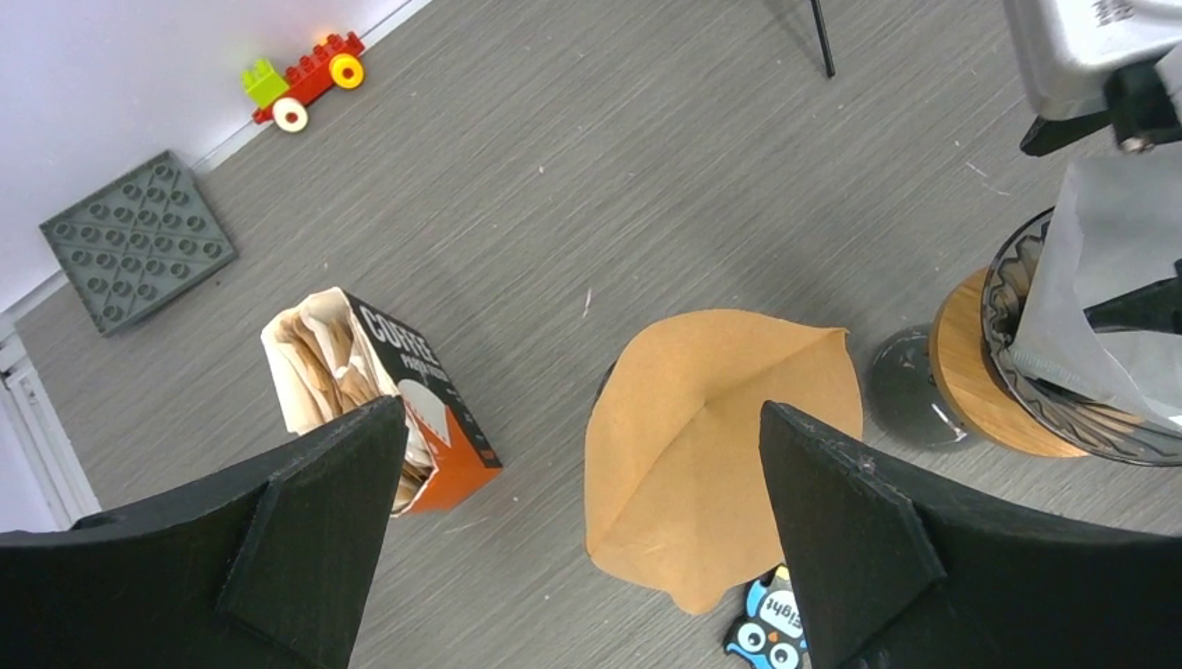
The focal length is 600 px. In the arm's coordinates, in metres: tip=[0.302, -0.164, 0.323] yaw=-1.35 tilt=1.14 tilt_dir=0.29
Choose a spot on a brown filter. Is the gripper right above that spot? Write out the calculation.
Brown filter: pixel (711, 431)
Going straight down, the gripper lands at: (613, 438)
Gap right in the image ~ 0.038 m
Gap up in the image ~ 0.009 m
Image right, in the arm's axes = (cos(yaw), sin(yaw)) = (cos(-1.35), sin(-1.35)) = (0.219, -0.976)
Image up, in the arm's axes = (-sin(yaw), cos(yaw)) = (0.976, 0.219)
Move = gap right * image right + gap up * image up = 0.038 * (0.219, -0.976) + 0.009 * (0.976, 0.219) = (0.017, -0.035) m
Target = tip + move = (0.302, -0.164) + (0.017, -0.035) = (0.319, -0.199) m
Length of the move = sqrt(0.017**2 + (-0.035)**2) = 0.039 m
Lined up (within 0.02 m)? 0.039 >= 0.02, so no
